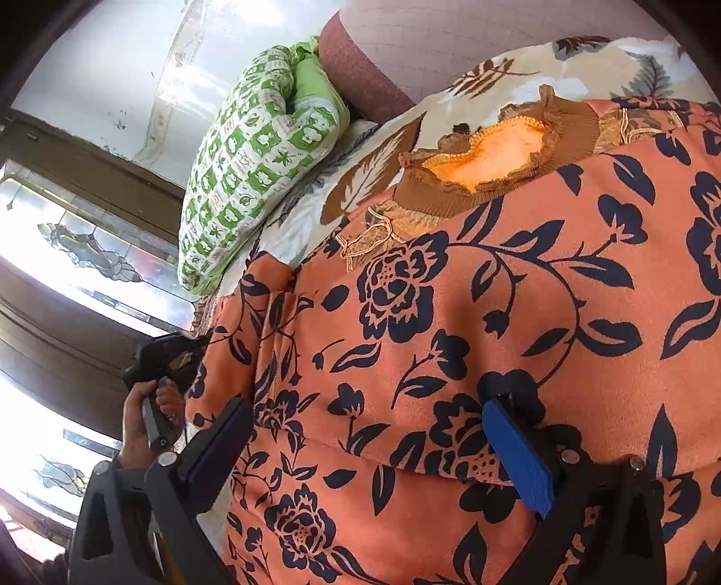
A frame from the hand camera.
(1) is there a leaf-print bedsheet here
Solution: yes
(2) At which pixel can you see a brown ruffled neckline, and how far away, in centimetres?
Solution: (487,153), 14 centimetres
(3) Is the surface at (423,253) or the surface at (535,252) the nearer one?
Solution: the surface at (535,252)
(4) Quick check: how far is the surface at (435,477) from the surface at (476,173), in centimetres?
Solution: 16 centimetres
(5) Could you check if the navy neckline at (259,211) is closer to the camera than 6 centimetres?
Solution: no navy neckline in view
